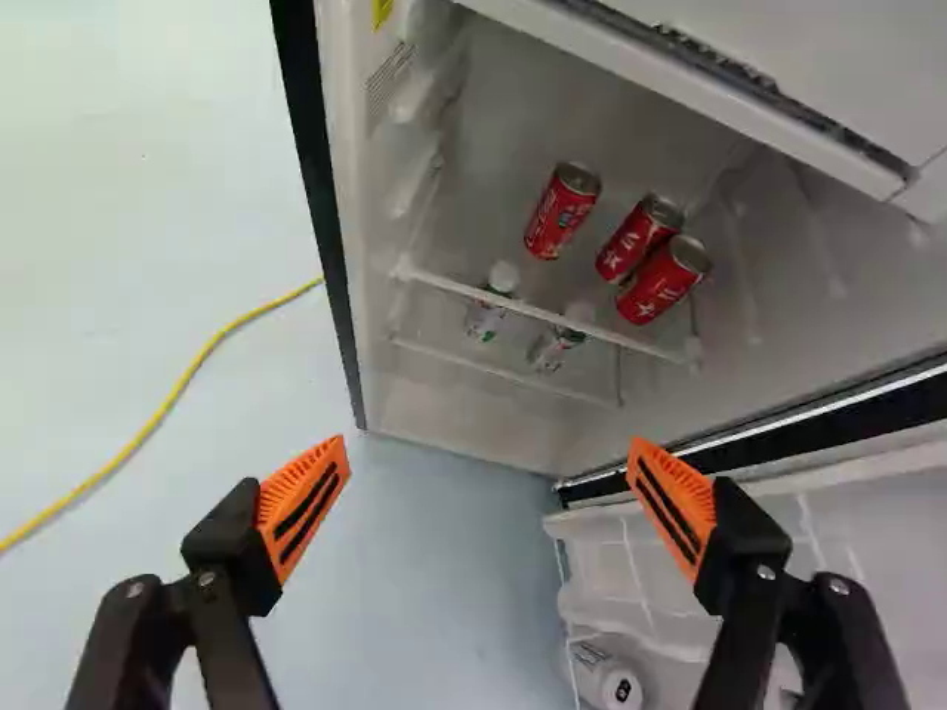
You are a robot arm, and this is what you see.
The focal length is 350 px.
Side to side, the width of the lone red can located at [564, 210] is about 5.3 centimeters.
The white-capped bottle located at [486, 321] appears at a camera distance of 54.3 centimeters.
The lone red can located at [564, 210] has a depth from the camera of 39.2 centimeters.
